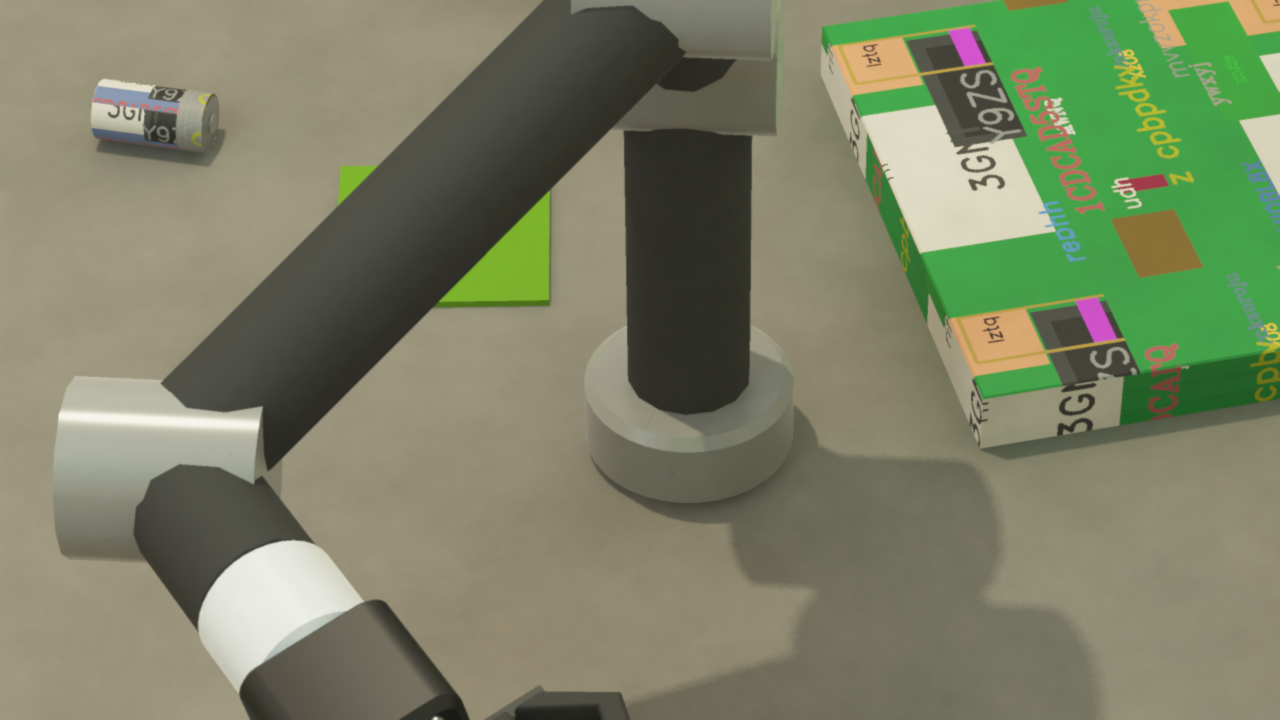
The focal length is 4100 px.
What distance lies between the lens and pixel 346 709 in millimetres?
1293

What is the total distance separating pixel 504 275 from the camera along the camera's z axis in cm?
170.5

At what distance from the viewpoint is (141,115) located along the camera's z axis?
5.770ft

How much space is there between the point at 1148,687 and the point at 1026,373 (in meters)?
0.152

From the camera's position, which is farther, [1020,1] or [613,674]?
[1020,1]

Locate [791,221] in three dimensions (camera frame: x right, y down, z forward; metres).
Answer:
(0.064, -0.059, 1.734)

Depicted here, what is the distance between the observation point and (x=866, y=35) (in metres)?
1.784

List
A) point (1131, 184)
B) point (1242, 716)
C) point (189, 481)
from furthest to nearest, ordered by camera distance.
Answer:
point (1131, 184) > point (1242, 716) > point (189, 481)

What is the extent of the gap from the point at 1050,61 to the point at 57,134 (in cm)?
43.1

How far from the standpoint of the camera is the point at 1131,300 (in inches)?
65.01

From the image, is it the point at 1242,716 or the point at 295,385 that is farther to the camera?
the point at 1242,716

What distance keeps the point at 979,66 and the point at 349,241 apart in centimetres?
45.5

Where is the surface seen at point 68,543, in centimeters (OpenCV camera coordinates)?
(-19.4, 6.2, 139.5)

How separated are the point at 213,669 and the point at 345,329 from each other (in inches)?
8.12

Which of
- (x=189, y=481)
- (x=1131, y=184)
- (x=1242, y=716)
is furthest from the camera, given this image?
(x=1131, y=184)

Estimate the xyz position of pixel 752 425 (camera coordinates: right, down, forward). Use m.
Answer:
(0.044, 0.025, 1.590)

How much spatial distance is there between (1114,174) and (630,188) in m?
0.267

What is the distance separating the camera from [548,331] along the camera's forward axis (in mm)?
1683

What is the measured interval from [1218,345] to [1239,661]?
15.0 centimetres

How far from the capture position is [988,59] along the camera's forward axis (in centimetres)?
177.0

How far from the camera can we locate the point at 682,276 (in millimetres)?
1546

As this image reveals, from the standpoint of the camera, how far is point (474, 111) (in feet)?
4.579

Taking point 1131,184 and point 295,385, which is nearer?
point 295,385
